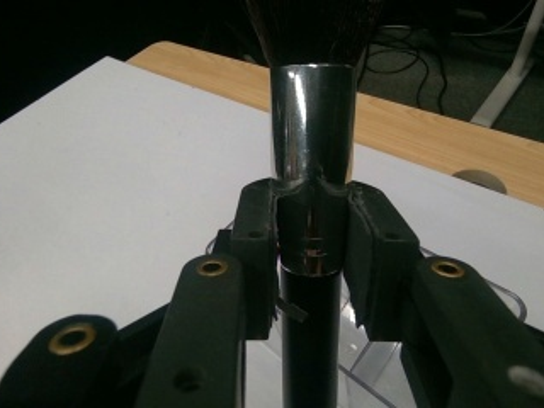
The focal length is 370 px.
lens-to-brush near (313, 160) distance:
80 mm
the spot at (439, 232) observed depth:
283 mm
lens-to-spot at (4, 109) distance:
718 mm
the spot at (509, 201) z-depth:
288 mm
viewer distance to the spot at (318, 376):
91 mm
